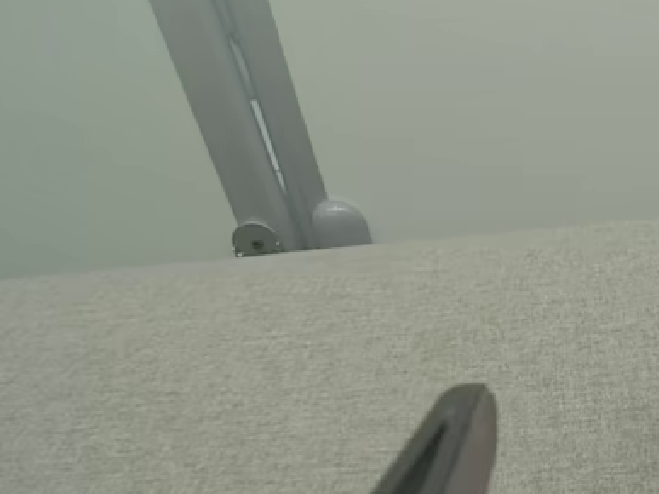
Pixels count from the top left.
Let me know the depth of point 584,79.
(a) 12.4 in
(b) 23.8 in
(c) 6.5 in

b

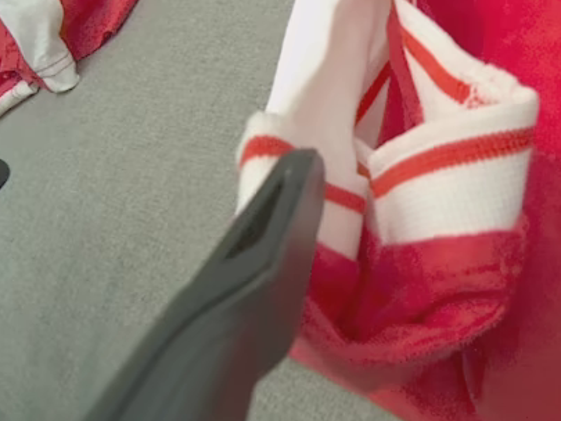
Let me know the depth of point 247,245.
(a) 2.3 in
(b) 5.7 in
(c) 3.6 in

c

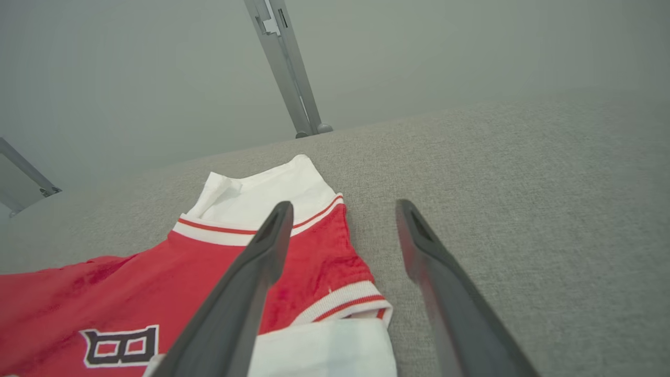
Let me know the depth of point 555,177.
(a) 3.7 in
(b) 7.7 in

b

